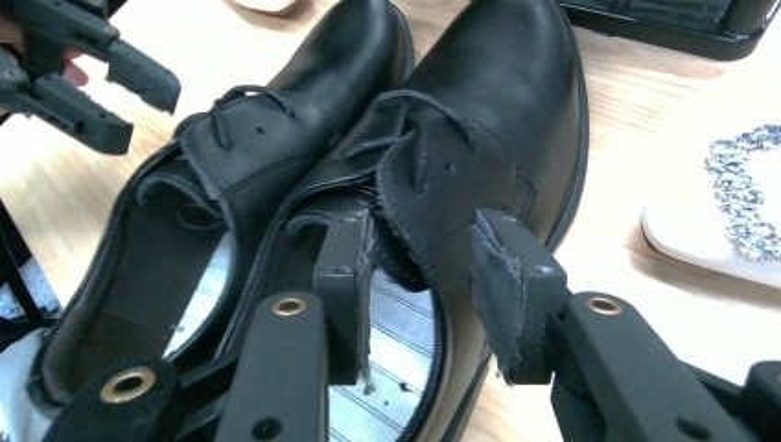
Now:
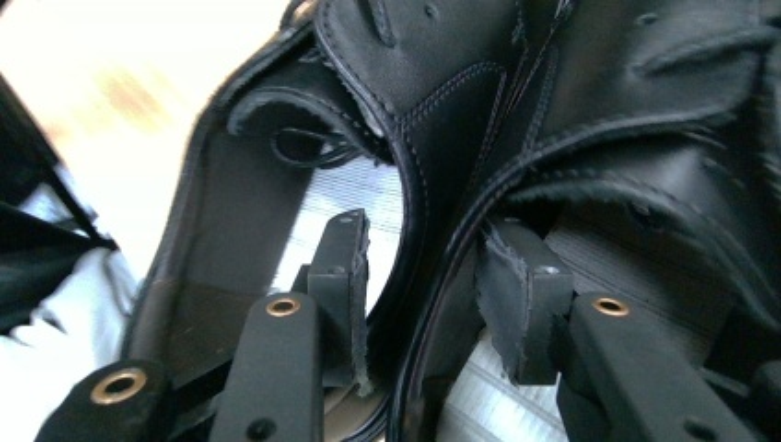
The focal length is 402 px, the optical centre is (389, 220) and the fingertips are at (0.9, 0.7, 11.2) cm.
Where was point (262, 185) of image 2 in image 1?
[173, 245]
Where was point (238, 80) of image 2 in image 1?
[142, 170]
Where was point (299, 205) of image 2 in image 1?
[207, 263]
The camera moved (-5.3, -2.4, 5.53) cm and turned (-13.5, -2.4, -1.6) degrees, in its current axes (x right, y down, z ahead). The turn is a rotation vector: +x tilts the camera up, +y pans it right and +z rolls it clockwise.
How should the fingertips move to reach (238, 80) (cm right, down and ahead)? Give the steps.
In image 1: (142, 170)
Lens distortion: small
Corrected for the turn = (142, 170) rotated by (13.5, 2.4, 1.6) degrees = (153, 64)
Parallax in x = 153 - 238 = -85 px
Pixels from centre = 153 - 389 = -236 px
Depth = (focal length * move right - pixels from centre * move ahead) / parallax = (402 * (-5.3) - (-236) * 5.53) / (-85) = (-2130.6 - (-1305.08)) / (-85) = -825.52 / (-85) = 9.7 cm
Right of the camera = (x - centre x) * depth / focal length = (238 - 389) * 9.7 / 402 = -3.6 cm
Down from the camera = (y - centre y) * depth / focal length = (80 - 220) * 9.7 / 402 = -3.4 cm
Offset = (right, down, depth) - fingertips = (-3.6, -3.4, 9.7) - (0.9, 0.7, 11.2) = (-4.5, -4.1, -1.5) cm
Between the fingers? no
